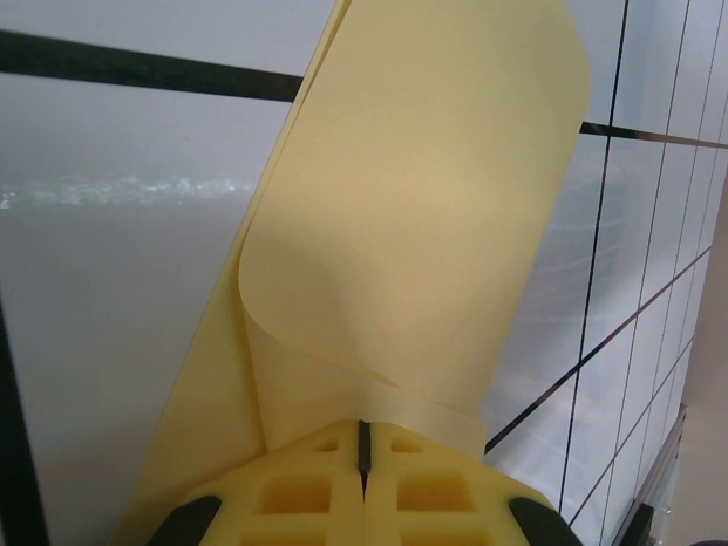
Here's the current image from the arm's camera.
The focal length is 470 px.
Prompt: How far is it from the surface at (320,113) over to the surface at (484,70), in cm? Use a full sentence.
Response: The 3D distance between the surface at (320,113) and the surface at (484,70) comes to 5.3 centimeters.

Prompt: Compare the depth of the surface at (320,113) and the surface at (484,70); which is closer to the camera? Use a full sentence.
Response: Measured from the camera, the closer of the surface at (320,113) and the surface at (484,70) is the surface at (320,113).

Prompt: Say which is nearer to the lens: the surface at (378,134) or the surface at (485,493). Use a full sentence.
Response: Measured from the camera, the closer of the surface at (378,134) and the surface at (485,493) is the surface at (485,493).

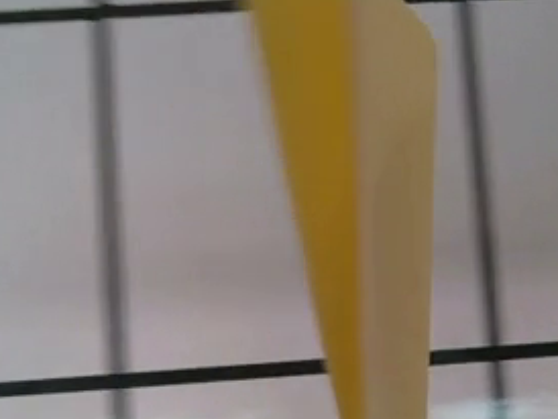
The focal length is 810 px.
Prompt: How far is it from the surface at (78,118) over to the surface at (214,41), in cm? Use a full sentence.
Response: The 3D distance between the surface at (78,118) and the surface at (214,41) comes to 4.2 centimeters.

